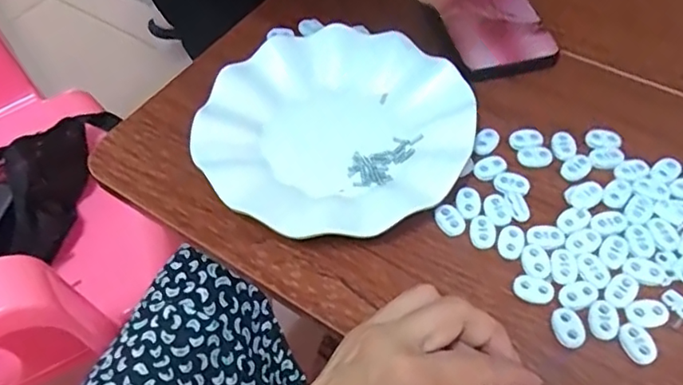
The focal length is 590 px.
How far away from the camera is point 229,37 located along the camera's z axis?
0.513 meters

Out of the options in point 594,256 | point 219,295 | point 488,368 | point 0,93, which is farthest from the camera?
point 0,93

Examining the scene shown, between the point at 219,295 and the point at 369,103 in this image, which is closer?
the point at 369,103

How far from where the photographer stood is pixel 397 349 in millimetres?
279

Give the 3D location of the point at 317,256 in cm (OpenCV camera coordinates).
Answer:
(-1.5, 4.0, 37.2)

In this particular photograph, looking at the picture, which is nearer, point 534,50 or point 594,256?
point 594,256

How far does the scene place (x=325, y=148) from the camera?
0.417 metres

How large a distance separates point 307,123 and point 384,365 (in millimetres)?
213

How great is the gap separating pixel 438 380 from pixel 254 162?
0.203m

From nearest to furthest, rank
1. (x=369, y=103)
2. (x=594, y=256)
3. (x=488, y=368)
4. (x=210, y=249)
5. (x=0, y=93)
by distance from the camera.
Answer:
(x=488, y=368) → (x=594, y=256) → (x=210, y=249) → (x=369, y=103) → (x=0, y=93)

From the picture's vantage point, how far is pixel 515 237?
1.195 feet

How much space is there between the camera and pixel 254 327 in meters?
0.511

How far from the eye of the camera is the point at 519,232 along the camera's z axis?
0.366 meters

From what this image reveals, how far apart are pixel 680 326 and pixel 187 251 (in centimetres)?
37.2

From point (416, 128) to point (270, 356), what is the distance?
0.814ft

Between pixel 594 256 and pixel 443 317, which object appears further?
pixel 594 256

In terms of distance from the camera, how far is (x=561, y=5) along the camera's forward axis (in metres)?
0.621

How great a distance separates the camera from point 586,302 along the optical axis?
337 mm

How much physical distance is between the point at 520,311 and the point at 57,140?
23.41 inches

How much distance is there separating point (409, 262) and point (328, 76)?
0.168 m

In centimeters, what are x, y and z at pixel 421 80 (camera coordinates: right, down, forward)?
(5.9, -8.3, 43.3)

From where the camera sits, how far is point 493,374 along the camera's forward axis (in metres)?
0.291

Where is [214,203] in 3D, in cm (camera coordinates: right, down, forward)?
(-8.5, 0.7, 39.5)
